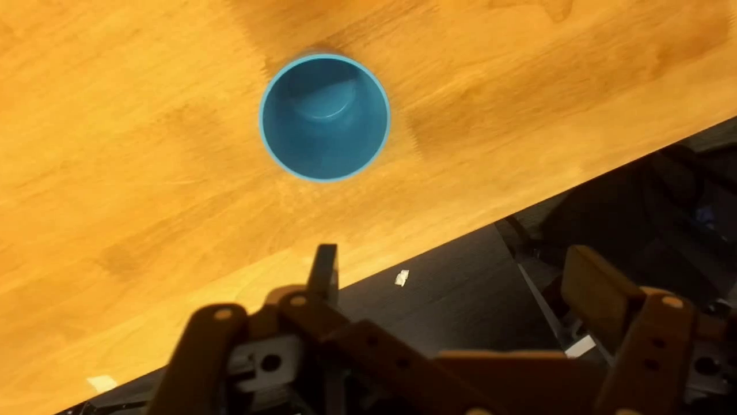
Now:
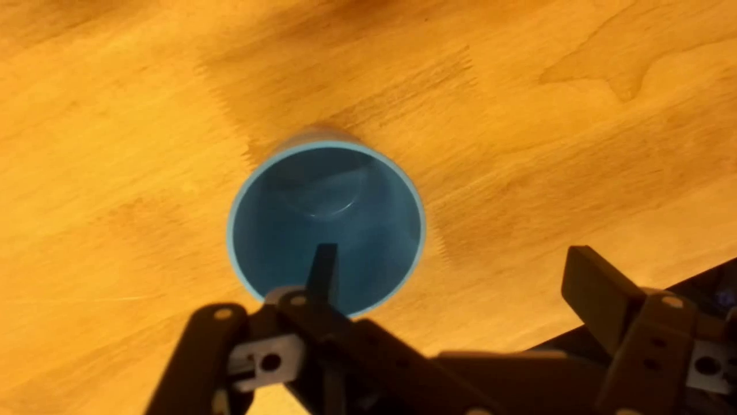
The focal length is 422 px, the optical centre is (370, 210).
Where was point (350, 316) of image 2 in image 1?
[342, 177]
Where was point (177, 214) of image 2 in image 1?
[215, 116]
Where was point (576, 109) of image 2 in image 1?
[518, 29]
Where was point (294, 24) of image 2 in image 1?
out of view
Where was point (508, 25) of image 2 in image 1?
out of view
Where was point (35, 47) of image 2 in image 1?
out of view
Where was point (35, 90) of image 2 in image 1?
[109, 21]
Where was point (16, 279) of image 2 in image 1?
[101, 167]
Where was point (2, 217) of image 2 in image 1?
[89, 119]
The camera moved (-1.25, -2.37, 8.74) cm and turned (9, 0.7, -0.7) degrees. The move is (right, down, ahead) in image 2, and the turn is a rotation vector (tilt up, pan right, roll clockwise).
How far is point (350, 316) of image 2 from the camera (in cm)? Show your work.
Match in image 1: (342, 177)
Lens distortion: small
Without the rotation = (342, 177) rotated by (-9, -0.7, 0.7) degrees = (337, 243)
Shift in y = 243 − 316 = -73 px
Pixels from centre = 243 − 210 = 33 px
Depth = (focal length × move down − pixels from centre × move ahead) ÷ shift = (422 × (-2.37) − 33 × 8.74) ÷ (-73) = (-1000.14 − 288.42) ÷ (-73) = -1288.56 ÷ (-73) = 17.7 cm
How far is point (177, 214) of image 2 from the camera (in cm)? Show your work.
Match in image 1: (215, 116)
Lens distortion: small
Without the rotation = (215, 116) rotated by (-9, -0.7, 0.7) degrees = (213, 182)
Shift in x = 213 − 177 = 36 px
Pixels from centre = 213 − 370 = -157 px
Depth = (focal length × move right − pixels from centre × move ahead) ÷ shift = (422 × (-1.25) − (-157) × 8.74) ÷ 36 = (-527.5 − (-1372.18)) ÷ 36 = 844.68 ÷ 36 = 23.5 cm
